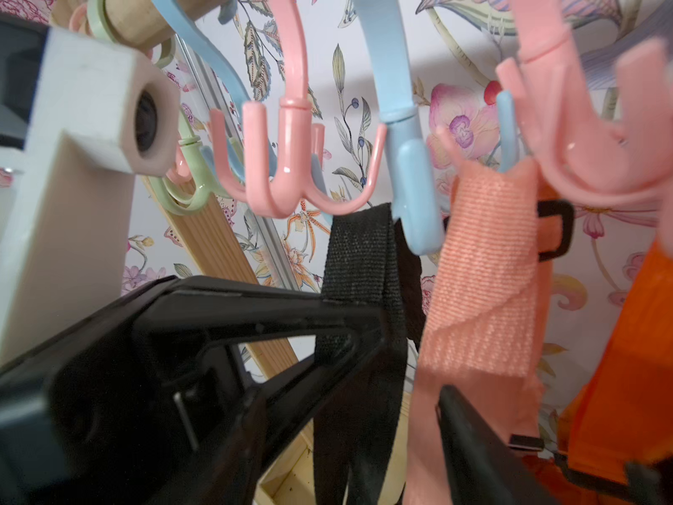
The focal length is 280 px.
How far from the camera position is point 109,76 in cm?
7.5

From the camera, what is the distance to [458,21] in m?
0.24

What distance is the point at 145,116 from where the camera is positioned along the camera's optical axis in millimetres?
87

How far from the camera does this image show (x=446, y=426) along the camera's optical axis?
0.291ft

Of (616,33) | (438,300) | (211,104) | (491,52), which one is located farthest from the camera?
(211,104)

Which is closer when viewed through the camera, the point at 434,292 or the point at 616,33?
the point at 434,292

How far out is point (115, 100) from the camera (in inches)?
2.98

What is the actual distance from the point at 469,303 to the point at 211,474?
3.23 inches

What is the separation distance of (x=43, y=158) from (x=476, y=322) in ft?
0.42

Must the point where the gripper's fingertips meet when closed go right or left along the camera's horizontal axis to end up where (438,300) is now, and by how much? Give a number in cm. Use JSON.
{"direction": "right", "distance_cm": 3.0}

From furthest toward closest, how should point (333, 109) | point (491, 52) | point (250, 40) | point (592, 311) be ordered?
point (250, 40) > point (333, 109) > point (592, 311) > point (491, 52)

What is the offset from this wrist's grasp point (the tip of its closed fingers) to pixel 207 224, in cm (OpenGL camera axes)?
(-13.1, 7.3, -18.6)

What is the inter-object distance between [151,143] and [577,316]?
1.320 ft

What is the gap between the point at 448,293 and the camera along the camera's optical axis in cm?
9.4

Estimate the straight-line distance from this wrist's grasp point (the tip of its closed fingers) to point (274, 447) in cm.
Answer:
2.9

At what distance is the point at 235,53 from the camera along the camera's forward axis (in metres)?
0.47

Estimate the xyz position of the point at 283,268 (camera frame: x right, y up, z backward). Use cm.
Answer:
(-13.9, -3.7, -75.8)

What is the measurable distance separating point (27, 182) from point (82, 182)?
0.036 ft

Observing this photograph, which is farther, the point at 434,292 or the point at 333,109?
the point at 333,109

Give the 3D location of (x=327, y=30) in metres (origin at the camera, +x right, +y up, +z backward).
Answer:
(-0.010, 0.251, -0.335)

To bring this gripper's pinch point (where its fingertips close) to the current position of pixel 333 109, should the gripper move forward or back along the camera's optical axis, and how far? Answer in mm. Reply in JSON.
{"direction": "forward", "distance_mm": 296}

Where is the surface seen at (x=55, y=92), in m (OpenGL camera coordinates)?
(-0.070, 0.037, -0.072)

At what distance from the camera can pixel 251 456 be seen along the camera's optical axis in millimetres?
87

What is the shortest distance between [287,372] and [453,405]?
0.07 m

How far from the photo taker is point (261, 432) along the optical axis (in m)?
0.10

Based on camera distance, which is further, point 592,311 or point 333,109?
point 333,109

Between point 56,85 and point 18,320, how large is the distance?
5.5cm
